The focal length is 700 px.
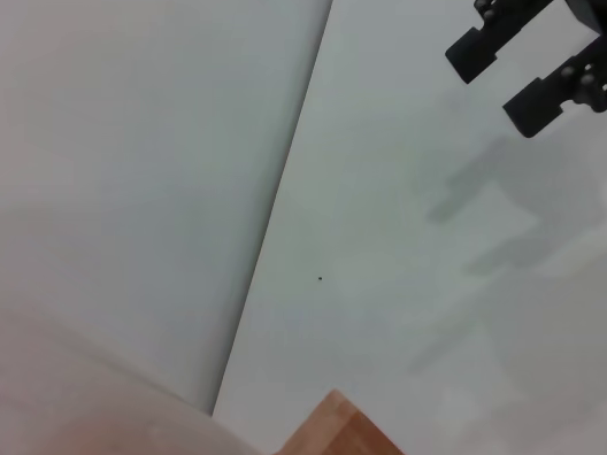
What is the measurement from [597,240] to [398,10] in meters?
0.27

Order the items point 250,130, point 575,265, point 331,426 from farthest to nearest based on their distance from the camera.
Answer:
point 250,130, point 575,265, point 331,426

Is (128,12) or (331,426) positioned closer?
(331,426)

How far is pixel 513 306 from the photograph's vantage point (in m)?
0.36

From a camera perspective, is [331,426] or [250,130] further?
[250,130]

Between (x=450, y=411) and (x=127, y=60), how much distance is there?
10.48 inches

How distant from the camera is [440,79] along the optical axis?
482 mm

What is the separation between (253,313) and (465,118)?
18.4 centimetres

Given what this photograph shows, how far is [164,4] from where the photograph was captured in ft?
1.46

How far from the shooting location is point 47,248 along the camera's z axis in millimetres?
354

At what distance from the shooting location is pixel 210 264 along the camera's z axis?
0.46 metres

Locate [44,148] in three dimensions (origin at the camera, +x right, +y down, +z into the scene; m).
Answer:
(-0.131, -0.040, 0.359)

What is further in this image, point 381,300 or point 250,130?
point 250,130

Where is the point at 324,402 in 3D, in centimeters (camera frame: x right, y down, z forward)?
(0.7, 5.9, 23.6)

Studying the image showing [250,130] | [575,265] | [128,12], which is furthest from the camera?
[250,130]

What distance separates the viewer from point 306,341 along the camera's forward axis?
1.342ft

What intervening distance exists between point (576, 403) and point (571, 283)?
0.06m

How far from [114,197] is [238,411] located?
141 mm

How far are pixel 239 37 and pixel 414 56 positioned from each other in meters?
0.13

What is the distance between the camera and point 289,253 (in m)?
0.46

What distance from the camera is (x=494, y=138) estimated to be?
0.43m

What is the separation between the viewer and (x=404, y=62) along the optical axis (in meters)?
0.51

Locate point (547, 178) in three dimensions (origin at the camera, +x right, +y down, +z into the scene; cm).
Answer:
(13.8, -2.8, 39.5)
